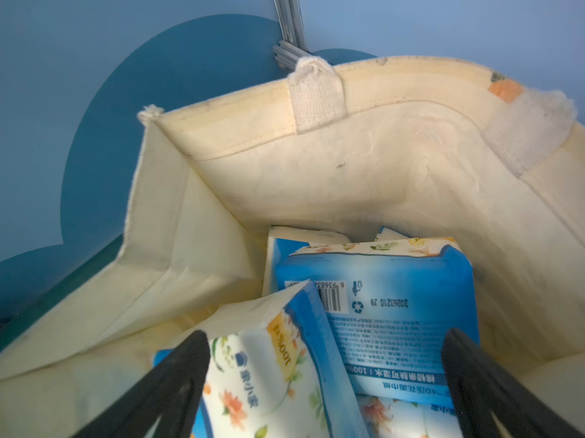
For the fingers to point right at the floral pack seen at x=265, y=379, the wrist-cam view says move down.
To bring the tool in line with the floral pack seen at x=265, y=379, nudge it left.
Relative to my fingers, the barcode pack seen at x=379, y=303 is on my right.
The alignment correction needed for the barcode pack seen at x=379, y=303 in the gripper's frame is 3.7 cm to the right and 2.9 cm down.
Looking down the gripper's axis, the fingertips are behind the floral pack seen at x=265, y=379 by 0.6 cm.
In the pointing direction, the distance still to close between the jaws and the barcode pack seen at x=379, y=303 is 5.0 cm.
